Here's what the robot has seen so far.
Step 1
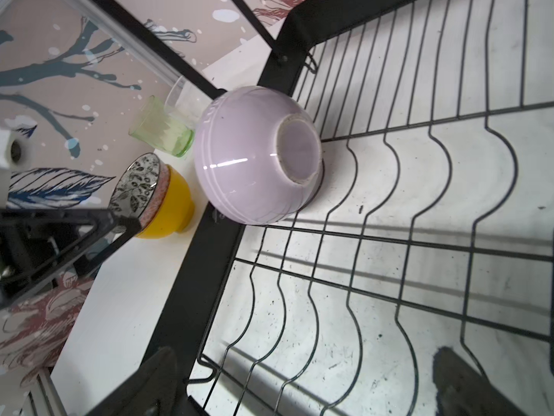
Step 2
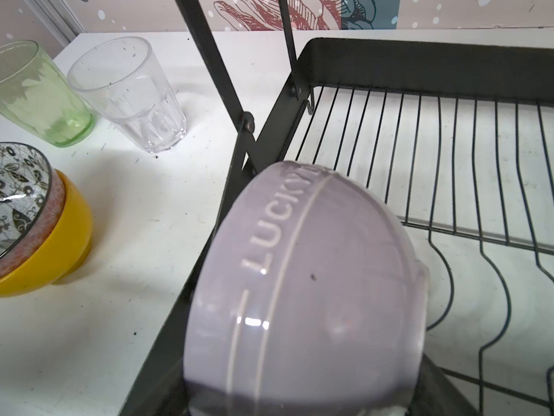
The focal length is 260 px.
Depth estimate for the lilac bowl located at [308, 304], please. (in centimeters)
6.9

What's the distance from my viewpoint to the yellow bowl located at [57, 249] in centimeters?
23.3

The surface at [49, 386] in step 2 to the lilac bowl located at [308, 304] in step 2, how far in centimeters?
26.8

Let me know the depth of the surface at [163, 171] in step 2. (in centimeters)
31.8

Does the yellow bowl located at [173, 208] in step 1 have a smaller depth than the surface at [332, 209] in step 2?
No

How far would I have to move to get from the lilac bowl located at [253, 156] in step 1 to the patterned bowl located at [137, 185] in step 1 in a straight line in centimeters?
32.9

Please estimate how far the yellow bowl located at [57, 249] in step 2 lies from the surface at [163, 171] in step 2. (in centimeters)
12.1

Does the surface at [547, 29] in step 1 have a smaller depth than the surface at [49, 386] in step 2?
Yes

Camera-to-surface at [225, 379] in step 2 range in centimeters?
7.1

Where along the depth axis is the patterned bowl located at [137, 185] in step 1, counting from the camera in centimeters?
44.5

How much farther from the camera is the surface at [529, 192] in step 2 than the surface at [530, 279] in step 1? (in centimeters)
6.3

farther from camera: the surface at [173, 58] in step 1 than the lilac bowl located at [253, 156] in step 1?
Yes

